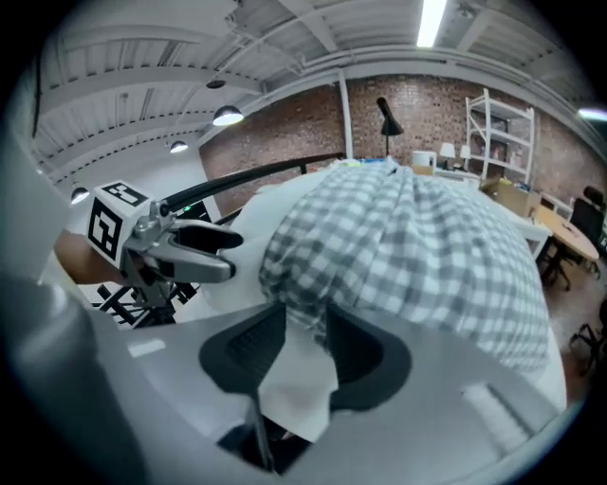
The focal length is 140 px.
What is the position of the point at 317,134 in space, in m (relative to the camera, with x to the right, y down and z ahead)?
(0.245, -2.090, 2.560)

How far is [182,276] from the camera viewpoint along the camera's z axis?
117mm

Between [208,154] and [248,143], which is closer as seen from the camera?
[248,143]

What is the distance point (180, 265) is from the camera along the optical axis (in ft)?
0.372

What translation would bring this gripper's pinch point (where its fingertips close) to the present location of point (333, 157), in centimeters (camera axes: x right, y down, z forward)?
(46.9, -134.4, 205.6)

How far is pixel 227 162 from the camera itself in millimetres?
4204

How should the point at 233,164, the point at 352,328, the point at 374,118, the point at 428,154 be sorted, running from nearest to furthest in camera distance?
1. the point at 352,328
2. the point at 428,154
3. the point at 374,118
4. the point at 233,164

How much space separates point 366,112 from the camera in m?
1.934

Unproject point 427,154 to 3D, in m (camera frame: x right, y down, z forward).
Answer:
(0.952, -0.634, 0.823)

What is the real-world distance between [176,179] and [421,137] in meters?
7.109

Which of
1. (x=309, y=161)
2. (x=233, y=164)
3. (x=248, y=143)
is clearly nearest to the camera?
(x=309, y=161)

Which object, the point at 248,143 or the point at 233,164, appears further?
the point at 233,164

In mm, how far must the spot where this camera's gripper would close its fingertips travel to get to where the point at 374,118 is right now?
3048

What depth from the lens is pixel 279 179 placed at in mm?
3600

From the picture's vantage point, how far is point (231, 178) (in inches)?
29.25

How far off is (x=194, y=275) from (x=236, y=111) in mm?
2856

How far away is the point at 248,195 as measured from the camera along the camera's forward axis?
178.31 inches

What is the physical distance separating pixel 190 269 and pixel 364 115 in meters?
3.094

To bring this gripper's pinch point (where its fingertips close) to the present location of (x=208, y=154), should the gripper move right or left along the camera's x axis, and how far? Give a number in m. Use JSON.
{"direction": "left", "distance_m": 3.773}

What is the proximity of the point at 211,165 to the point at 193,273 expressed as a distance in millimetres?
6425

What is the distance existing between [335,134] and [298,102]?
43.14 inches

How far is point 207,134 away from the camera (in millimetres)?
3827

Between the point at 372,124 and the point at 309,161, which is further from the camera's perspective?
the point at 372,124

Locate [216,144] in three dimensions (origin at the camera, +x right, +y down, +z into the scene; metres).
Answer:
(-3.084, -3.194, 4.010)

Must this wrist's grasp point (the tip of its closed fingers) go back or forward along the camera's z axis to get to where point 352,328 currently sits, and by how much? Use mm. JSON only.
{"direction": "back", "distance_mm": 30}

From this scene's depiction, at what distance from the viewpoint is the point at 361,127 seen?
2122 mm

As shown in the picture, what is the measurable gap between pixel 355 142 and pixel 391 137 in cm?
66.0
